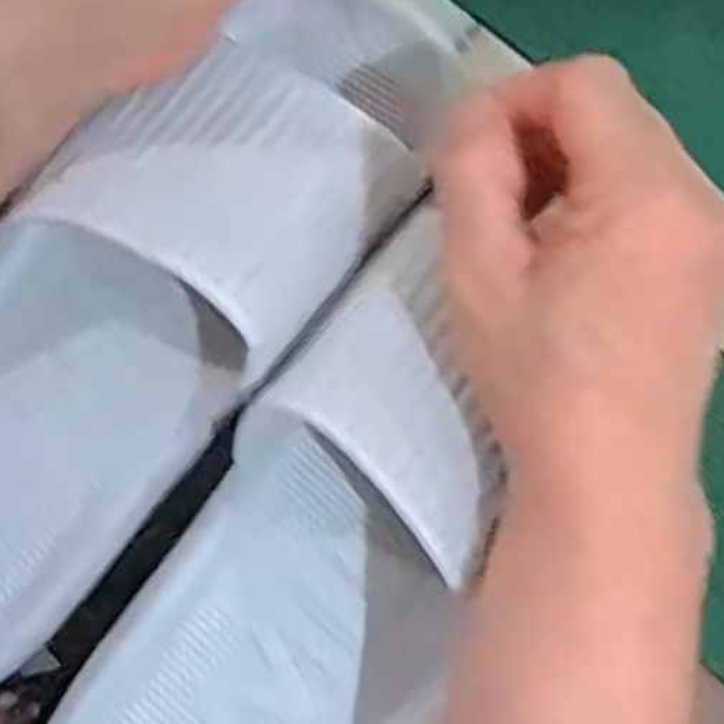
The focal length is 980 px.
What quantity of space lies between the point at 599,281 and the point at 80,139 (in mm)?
162

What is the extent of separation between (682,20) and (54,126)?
0.247 m

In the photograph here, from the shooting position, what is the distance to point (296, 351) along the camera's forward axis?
28.8 cm

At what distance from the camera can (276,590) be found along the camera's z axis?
12.34 inches

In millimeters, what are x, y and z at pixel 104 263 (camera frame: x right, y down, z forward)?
(-86, -33, 316)

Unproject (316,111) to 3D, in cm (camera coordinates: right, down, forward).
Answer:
(-1.5, -8.0, 30.3)

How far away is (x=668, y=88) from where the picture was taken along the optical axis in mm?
384

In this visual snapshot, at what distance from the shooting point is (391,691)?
0.321m

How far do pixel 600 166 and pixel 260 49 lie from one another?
13.0 cm

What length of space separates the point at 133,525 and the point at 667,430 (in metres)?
0.165

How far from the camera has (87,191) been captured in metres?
0.281

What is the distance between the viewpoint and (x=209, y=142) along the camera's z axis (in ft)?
0.955

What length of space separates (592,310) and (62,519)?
0.180 meters

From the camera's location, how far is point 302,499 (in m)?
0.311

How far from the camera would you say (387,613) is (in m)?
0.321

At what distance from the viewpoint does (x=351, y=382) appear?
27.2 centimetres

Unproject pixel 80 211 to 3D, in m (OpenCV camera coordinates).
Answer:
(-0.084, -0.044, 0.278)

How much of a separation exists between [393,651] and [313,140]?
6.21 inches
